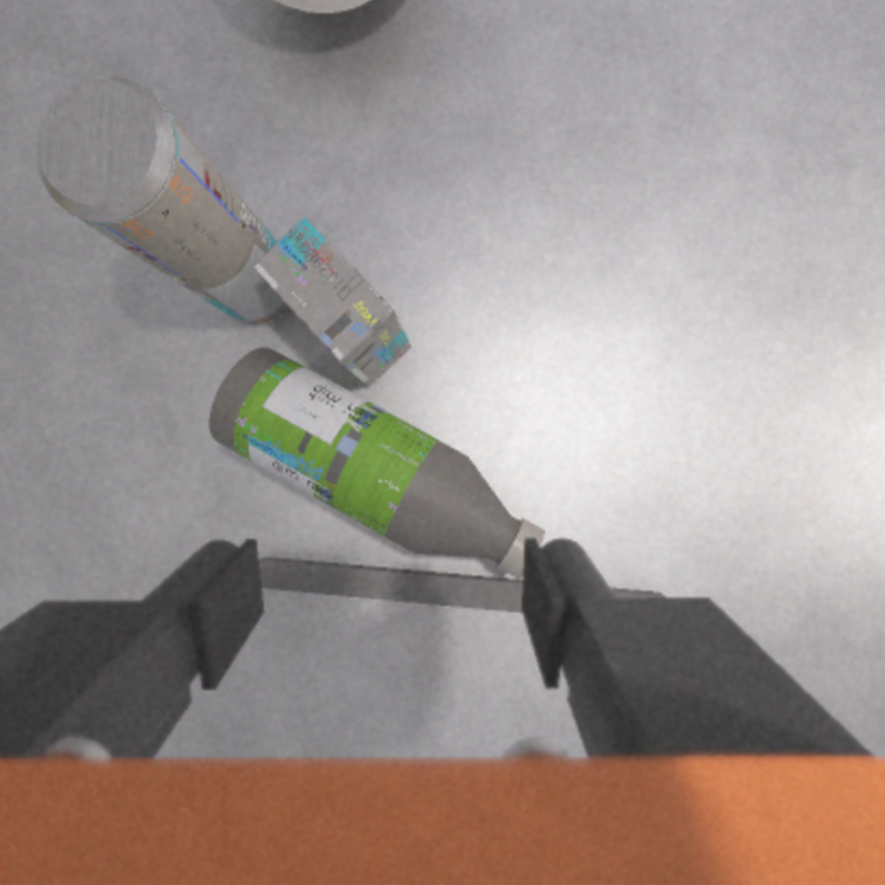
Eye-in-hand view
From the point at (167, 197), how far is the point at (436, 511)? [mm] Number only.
166
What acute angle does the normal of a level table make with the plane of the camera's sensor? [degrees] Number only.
85
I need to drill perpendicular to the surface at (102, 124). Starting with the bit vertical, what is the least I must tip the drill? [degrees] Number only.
0
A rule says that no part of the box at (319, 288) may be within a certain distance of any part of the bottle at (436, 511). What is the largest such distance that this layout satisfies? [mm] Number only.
9
